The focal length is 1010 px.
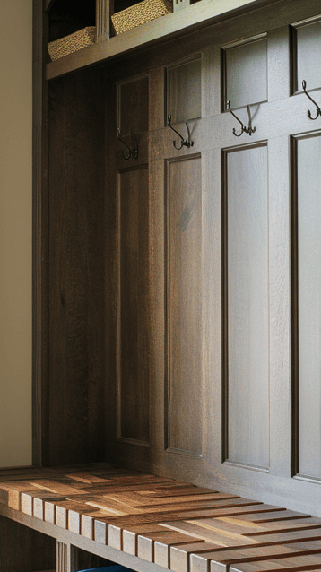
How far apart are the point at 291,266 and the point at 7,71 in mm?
1620

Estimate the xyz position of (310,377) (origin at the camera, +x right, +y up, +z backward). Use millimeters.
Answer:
(431, -264, -2899)

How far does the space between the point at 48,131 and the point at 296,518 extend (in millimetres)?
1882

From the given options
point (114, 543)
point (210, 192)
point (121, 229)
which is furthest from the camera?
point (121, 229)

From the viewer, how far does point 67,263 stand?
13.1ft

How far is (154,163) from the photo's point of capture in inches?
144

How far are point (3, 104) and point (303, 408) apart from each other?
1.81 meters

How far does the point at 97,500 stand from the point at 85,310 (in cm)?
105

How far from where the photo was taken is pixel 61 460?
3.96 metres

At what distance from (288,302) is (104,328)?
1.25m

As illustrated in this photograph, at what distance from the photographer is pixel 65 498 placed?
324 centimetres

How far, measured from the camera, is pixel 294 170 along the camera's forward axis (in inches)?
117

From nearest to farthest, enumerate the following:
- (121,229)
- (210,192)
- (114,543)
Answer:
(114,543)
(210,192)
(121,229)

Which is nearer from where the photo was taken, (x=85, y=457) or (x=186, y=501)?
(x=186, y=501)

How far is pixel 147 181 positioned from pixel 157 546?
157 cm

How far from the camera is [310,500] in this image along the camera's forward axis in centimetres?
288

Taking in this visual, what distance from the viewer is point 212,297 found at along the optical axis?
3320 mm

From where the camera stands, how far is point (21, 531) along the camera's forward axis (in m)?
3.79

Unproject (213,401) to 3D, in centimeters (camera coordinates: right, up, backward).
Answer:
(17, -38, -331)

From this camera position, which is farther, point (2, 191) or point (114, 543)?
point (2, 191)

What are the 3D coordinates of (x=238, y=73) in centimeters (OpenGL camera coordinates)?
(25, 68, -324)

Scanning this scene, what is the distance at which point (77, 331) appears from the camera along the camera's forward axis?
13.2ft

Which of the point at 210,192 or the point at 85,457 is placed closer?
the point at 210,192
